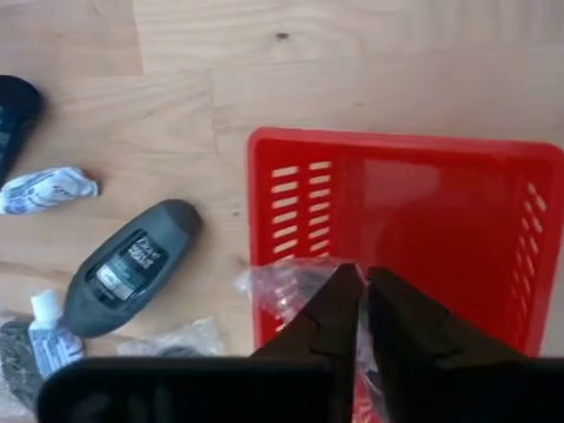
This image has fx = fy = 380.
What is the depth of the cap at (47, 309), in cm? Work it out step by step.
Actual size ≈ 2.3 cm
Edges: (43, 292), (50, 321)
Size in the image = √((50 − 43)² + (321 − 292)²) = 30 px
Depth = focal length × actual size / size in the image = 380 × 2.3 / 30 = 29.1 cm
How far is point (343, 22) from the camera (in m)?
0.18
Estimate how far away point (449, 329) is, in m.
0.07
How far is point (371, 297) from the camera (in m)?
0.10
